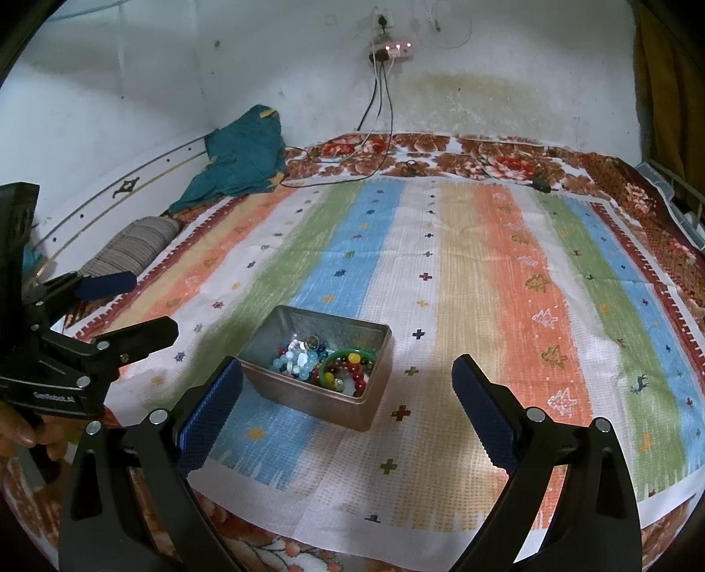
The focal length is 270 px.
Question: At what distance from the camera does pixel (311, 232) appear? I need it in inches. Digits only.
Answer: 23.0

Question: At what distance from the camera does pixel (274, 453) appear? I need it in inches. Digits only.
Answer: 8.8

Question: At what distance from the camera does pixel (324, 157) appear? I need it in inches. Digits only.
Answer: 39.0

Question: At what distance from the camera does pixel (346, 421) appear? I need it in inches. Digits only.
Answer: 9.4

Question: At what distance from the camera does pixel (357, 74) appear? I need it in inches. Digits only.
Answer: 32.8

